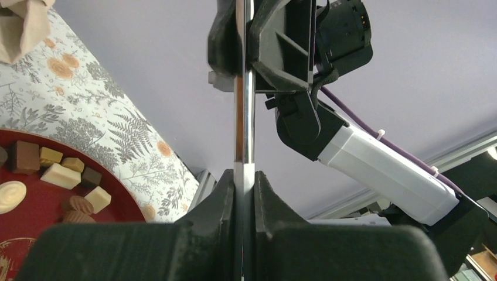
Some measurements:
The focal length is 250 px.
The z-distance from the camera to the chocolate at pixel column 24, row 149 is 28.3 centimetres.
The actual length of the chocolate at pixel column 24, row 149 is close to 3.7 centimetres.
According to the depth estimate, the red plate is 27.4 centimetres from the camera.
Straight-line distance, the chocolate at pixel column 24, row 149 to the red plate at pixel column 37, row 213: 7.4 centimetres.
